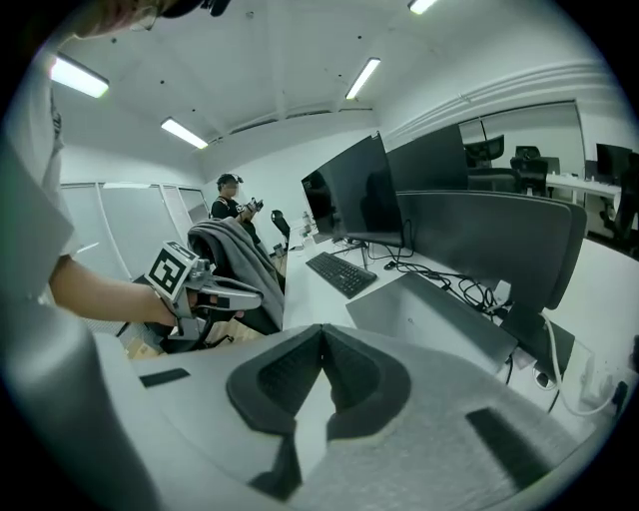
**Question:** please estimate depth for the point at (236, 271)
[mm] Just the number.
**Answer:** 450

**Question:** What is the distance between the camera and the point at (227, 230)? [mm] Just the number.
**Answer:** 493

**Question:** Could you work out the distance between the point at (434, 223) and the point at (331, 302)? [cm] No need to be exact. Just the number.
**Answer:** 43

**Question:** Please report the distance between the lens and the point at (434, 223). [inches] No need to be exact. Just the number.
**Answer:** 16

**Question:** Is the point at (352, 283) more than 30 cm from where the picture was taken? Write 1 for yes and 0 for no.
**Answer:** 1

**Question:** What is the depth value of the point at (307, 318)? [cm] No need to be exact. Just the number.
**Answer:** 47

